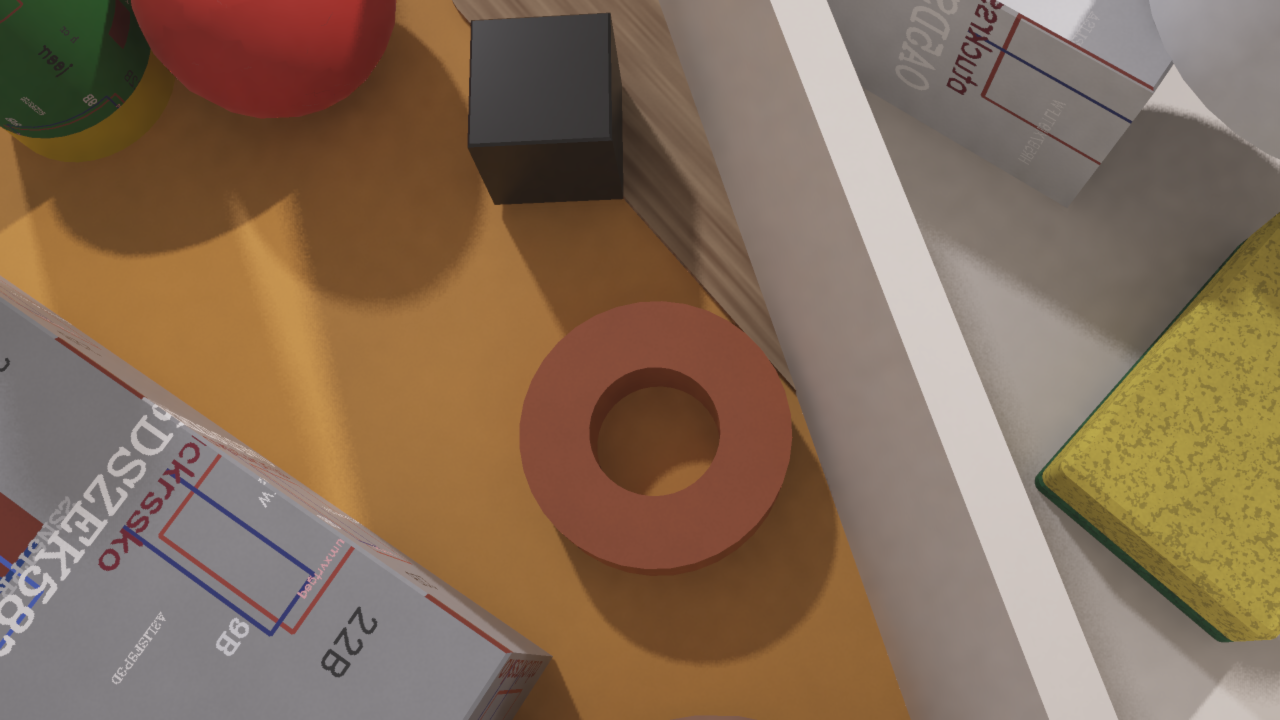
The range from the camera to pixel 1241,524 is 24.2 centimetres.
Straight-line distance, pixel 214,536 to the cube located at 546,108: 12.6 centimetres.
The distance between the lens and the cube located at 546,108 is 27.1 centimetres.
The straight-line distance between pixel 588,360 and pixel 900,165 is 10.3 centimetres.
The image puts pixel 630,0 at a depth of 31.9 centimetres.
